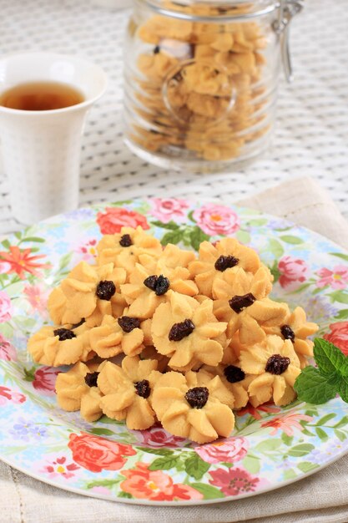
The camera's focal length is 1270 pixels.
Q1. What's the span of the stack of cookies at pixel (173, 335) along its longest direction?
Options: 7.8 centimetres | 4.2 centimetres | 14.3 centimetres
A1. 14.3 centimetres

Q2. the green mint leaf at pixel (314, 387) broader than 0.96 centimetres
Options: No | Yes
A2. Yes

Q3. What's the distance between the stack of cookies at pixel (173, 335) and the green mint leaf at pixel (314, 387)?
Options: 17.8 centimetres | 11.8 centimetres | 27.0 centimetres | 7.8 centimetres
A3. 7.8 centimetres

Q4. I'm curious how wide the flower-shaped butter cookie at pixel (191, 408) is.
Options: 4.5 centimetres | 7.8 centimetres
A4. 4.5 centimetres

